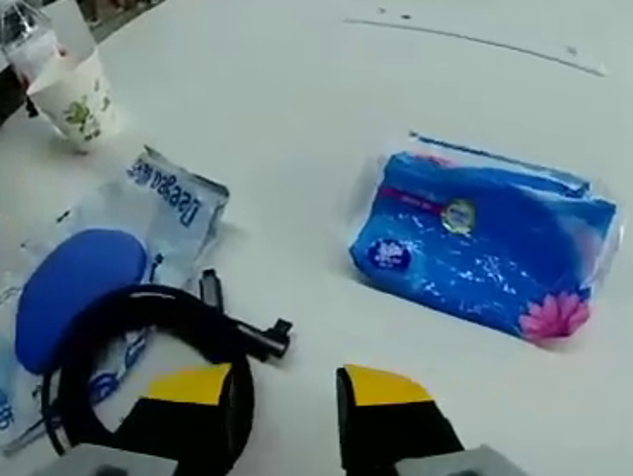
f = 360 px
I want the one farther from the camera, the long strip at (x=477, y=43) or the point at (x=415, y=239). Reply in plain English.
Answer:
Farther: the long strip at (x=477, y=43)
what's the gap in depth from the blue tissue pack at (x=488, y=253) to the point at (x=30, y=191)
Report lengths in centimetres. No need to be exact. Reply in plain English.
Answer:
by 9 centimeters
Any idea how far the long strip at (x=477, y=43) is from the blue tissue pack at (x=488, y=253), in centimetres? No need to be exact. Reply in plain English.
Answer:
Looks like 25 centimeters.
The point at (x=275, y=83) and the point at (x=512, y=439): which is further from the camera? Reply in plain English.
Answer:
That would be the point at (x=275, y=83).
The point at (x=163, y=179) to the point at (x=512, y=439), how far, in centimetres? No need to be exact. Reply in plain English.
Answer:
Somewhere around 24 centimeters.
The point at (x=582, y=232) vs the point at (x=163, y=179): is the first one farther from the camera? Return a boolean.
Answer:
false
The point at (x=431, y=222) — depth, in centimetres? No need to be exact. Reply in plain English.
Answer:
I'd estimate 18 centimeters.
